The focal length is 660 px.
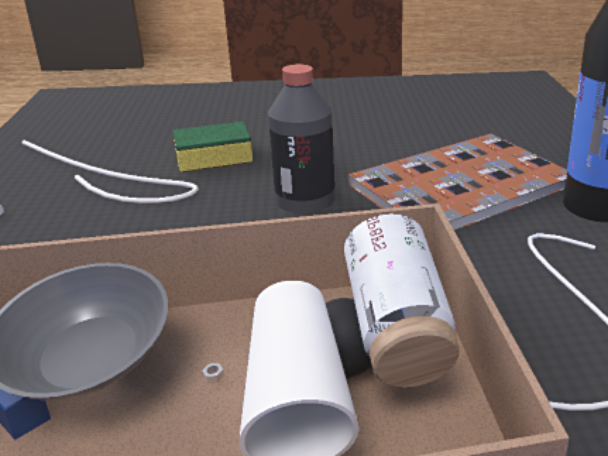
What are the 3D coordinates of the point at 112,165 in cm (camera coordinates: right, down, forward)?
(-23.0, -7.7, 84.7)

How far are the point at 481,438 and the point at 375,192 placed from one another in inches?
13.21

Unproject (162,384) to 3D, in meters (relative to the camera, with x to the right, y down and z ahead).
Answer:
(-0.098, 0.111, 0.506)

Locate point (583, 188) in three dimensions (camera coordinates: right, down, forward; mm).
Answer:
(290, -40, 653)

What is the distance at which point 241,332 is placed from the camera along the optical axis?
0.549 m

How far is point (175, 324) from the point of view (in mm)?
565

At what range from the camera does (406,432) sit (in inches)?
17.51

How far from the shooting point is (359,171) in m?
0.764

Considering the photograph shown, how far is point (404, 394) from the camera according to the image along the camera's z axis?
18.66 inches

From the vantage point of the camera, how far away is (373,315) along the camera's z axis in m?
0.420

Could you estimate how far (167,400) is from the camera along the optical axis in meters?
0.492

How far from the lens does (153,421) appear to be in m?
0.476

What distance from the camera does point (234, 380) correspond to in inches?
19.78
